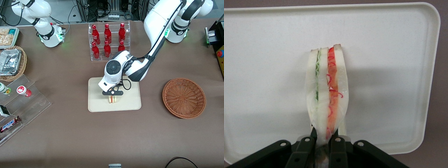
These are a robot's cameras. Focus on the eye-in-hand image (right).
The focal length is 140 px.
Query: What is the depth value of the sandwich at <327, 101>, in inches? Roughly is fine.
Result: 6 inches.
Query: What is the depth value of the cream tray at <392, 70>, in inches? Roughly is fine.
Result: 9 inches.
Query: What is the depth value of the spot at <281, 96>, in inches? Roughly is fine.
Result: 9 inches.
